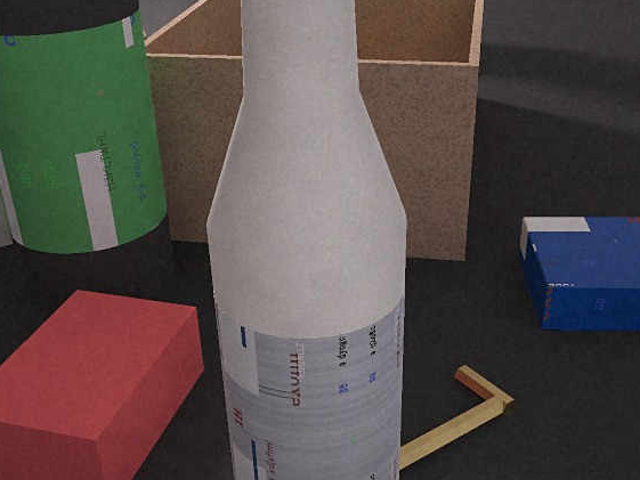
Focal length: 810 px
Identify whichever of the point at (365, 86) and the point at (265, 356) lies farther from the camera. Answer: point at (365, 86)
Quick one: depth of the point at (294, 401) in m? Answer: 0.240
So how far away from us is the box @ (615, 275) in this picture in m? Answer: 0.418
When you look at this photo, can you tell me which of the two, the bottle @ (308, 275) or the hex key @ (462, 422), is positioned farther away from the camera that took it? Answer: hex key
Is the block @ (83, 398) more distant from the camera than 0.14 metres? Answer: Yes.
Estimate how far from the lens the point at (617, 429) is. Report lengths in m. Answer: 0.357
